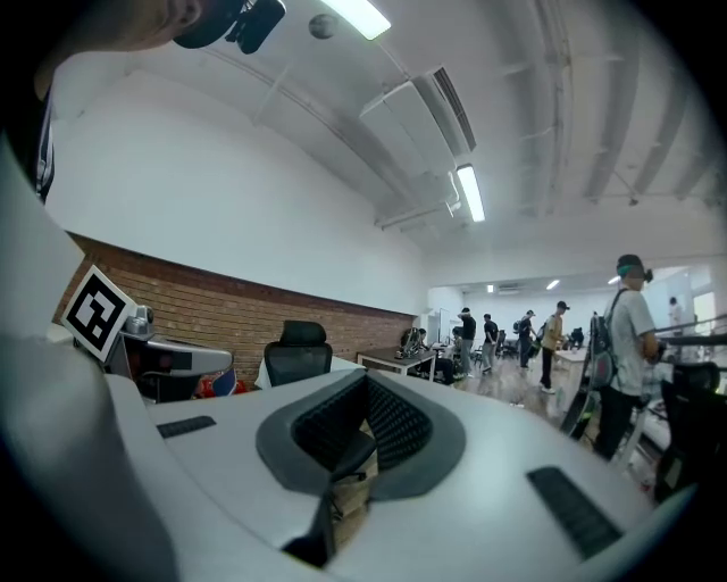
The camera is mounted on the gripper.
whats closer to the camera pixel [444, 372] or pixel [425, 356] Closer: pixel [425, 356]
When you look at this photo, can you tell me which of the two, pixel [375, 204] or pixel [443, 244], is positioned farther away from the camera that took it? Pixel [443, 244] lies farther out.
What's the distance to pixel [325, 167] from the camera position? Answer in m. It's roughly 1.87 meters from the lens.
Say the depth of pixel [383, 233]. Answer in m. It's about 2.72 meters away.
